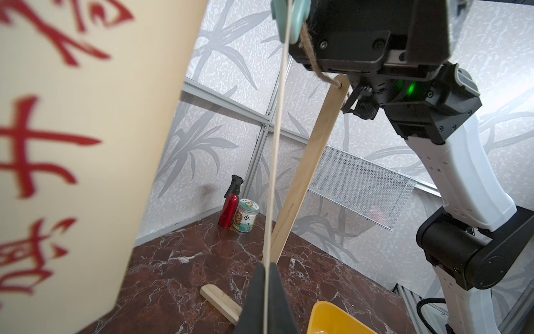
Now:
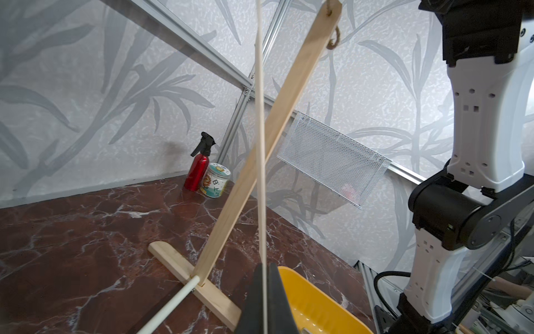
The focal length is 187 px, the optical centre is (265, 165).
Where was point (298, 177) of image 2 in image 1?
[323, 202]
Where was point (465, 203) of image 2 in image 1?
moved
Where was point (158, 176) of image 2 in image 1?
[195, 216]
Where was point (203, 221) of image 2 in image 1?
[240, 258]
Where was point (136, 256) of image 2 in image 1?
[191, 301]
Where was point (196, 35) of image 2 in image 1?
[222, 96]
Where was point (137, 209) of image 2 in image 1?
[184, 254]
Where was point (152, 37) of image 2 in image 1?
[189, 106]
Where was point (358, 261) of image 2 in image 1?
[397, 284]
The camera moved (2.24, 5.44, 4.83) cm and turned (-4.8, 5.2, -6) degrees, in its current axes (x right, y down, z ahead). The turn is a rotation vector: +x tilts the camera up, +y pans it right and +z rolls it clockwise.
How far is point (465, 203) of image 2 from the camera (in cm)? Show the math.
In image 1: it moved, so can't triangulate
Estimated depth ≈ 27.3 cm
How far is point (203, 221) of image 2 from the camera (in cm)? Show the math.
In image 1: (240, 258)
Lens distortion: small, but non-square pixels can throw off triangulation
Estimated depth ≈ 50.7 cm
